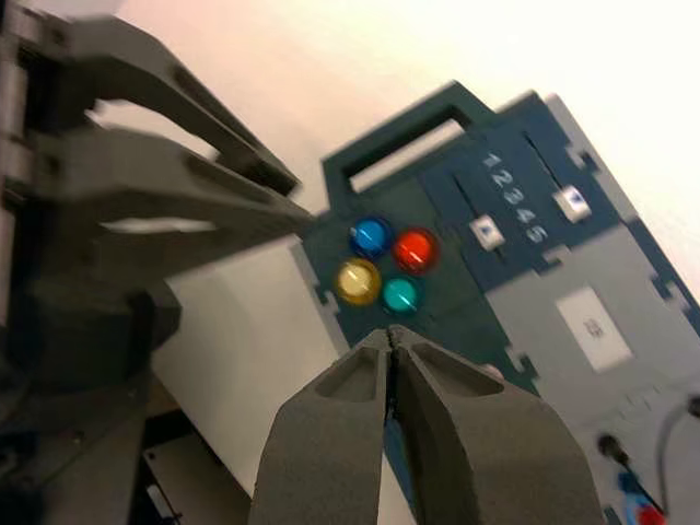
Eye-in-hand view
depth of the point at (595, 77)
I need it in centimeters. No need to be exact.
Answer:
39 centimeters.
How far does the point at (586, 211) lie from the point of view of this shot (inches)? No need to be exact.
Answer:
12 inches.
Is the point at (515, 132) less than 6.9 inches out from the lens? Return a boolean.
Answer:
False
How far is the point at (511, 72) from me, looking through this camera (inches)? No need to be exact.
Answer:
16 inches.
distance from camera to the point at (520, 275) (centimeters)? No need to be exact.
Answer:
31 centimeters.
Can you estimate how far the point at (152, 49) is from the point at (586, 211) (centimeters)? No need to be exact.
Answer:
27 centimeters.
